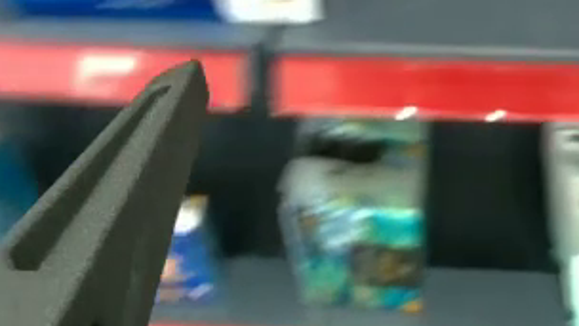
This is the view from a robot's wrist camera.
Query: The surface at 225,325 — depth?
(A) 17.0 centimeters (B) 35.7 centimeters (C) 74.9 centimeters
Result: C
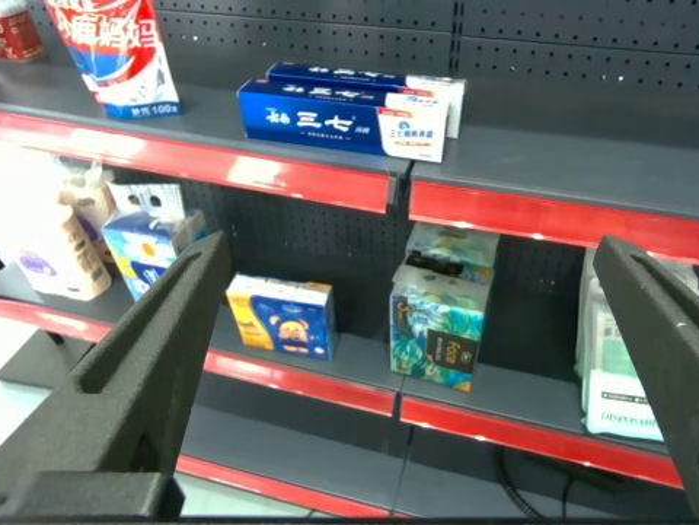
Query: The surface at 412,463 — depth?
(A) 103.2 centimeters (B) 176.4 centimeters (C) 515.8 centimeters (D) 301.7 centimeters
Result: A
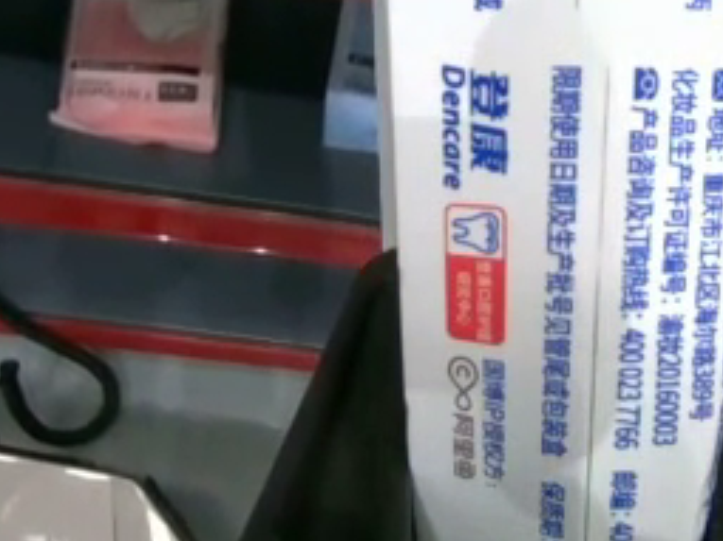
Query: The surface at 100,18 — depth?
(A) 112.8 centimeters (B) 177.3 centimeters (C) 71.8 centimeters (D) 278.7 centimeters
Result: C
